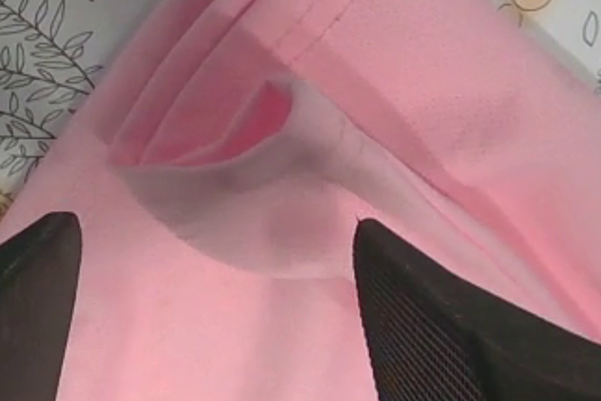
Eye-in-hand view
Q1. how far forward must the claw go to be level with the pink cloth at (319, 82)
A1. 0.039m

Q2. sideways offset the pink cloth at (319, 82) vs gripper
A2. right by 0.025m

